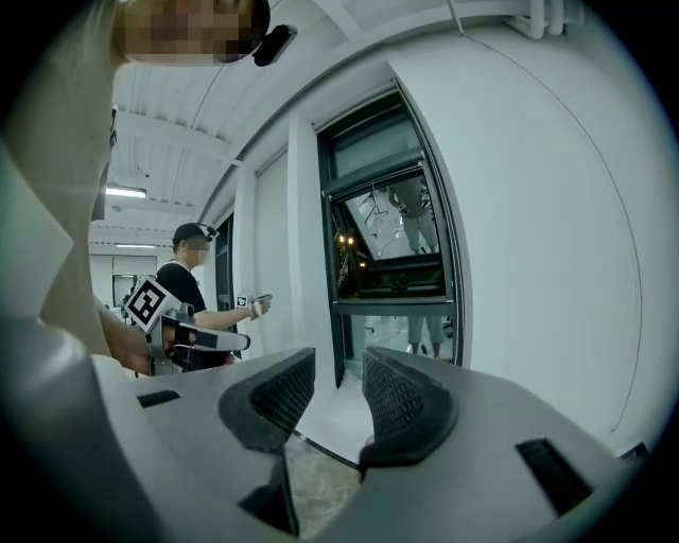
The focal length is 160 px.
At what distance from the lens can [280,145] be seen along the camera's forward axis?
4.335 feet

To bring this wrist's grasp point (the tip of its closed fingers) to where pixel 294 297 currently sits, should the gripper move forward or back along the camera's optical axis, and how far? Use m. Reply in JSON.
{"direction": "forward", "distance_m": 0.782}

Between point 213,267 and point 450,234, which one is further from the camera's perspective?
point 213,267

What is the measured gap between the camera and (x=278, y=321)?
133.9 centimetres

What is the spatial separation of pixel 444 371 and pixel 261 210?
1.82 metres

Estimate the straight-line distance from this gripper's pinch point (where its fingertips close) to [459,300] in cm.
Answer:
78.4

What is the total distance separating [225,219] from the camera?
2.29 m

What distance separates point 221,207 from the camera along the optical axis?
2.27 metres

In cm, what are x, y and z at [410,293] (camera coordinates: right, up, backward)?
(55.1, -16.9, -112.6)

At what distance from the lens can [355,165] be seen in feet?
4.10

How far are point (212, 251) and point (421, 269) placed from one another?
3.42 m

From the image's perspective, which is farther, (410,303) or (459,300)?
(410,303)

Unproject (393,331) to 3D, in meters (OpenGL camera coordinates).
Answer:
(0.406, -0.434, -1.067)

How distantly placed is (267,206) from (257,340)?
136.4 cm

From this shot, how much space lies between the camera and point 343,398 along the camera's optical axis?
895 mm

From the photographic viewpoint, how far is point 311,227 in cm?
98.9

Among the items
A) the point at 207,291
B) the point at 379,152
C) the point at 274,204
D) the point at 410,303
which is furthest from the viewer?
the point at 207,291

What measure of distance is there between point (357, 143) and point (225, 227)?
244.1 cm

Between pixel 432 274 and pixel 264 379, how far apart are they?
1240 millimetres

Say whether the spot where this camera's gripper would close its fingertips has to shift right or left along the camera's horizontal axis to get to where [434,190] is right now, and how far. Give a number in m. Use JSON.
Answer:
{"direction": "right", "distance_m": 0.516}

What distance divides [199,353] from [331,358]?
951 millimetres

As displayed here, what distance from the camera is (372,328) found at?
3.783ft

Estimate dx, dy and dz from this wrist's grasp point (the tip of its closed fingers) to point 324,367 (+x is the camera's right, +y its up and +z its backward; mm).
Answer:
(-69, -562, -819)

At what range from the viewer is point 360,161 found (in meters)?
1.22

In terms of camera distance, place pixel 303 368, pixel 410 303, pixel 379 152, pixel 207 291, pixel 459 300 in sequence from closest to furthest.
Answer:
pixel 303 368 → pixel 459 300 → pixel 410 303 → pixel 379 152 → pixel 207 291

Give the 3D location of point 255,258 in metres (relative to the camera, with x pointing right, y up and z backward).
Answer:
(-0.845, 0.130, -1.570)

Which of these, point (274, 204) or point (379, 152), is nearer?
point (379, 152)
